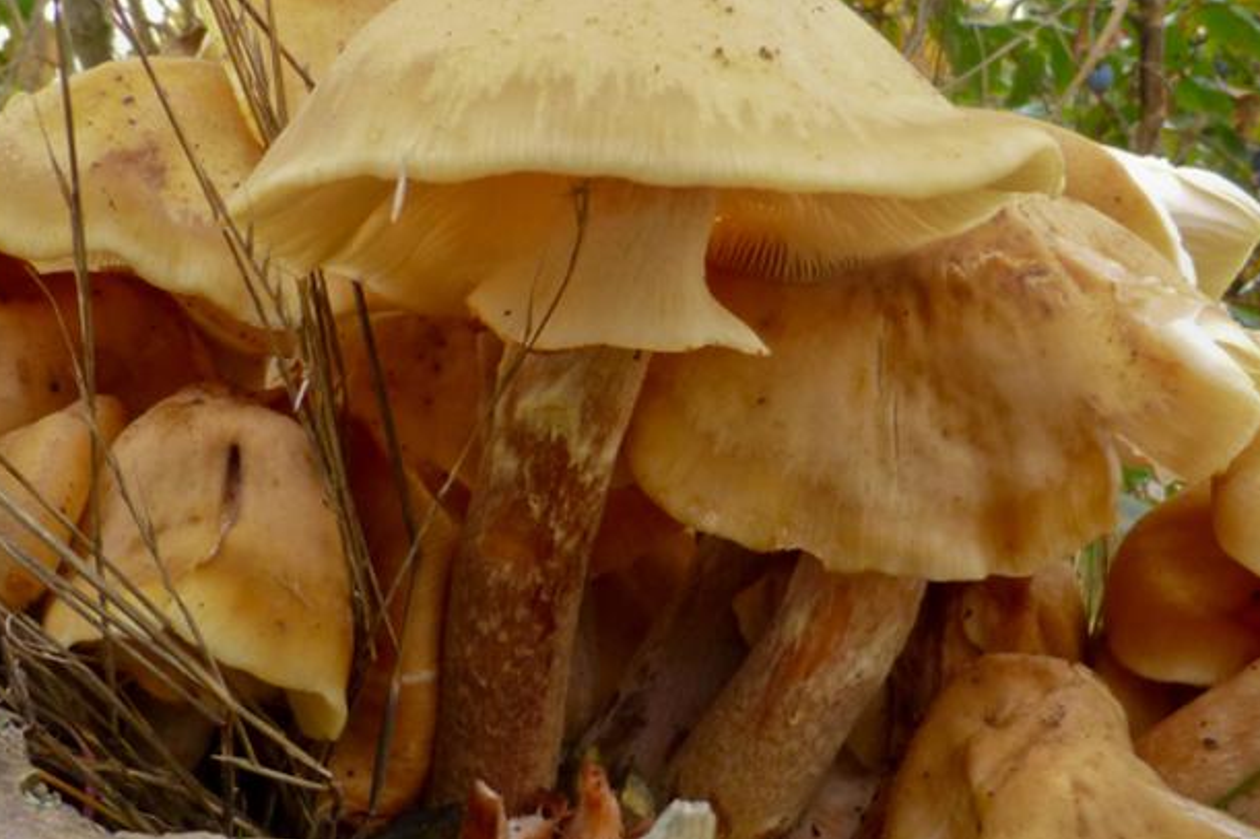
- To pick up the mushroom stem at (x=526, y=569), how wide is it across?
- Measured across, the mushroom stem at (x=526, y=569) comes to 1.9 cm.
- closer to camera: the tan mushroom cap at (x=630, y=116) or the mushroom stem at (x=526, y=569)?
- Comparing how far the tan mushroom cap at (x=630, y=116) and the mushroom stem at (x=526, y=569) are from the camera, the nearer is the tan mushroom cap.
